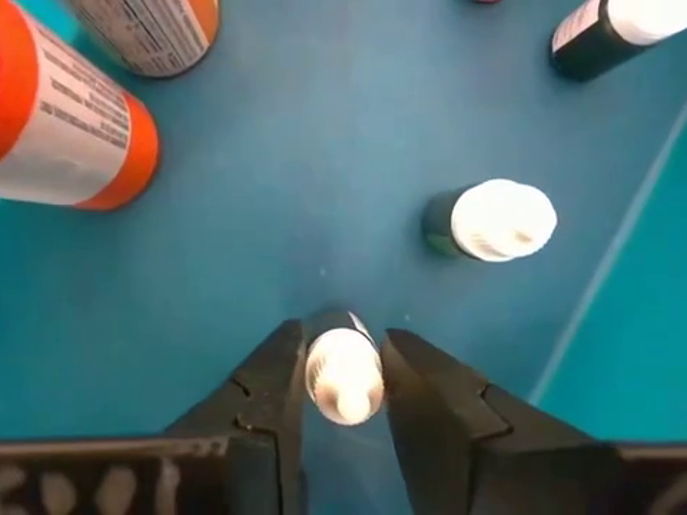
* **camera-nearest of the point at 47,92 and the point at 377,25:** the point at 47,92
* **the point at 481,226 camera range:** 10 cm
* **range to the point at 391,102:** 13 cm
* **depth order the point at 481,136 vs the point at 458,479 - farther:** the point at 481,136
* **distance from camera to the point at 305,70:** 13 cm
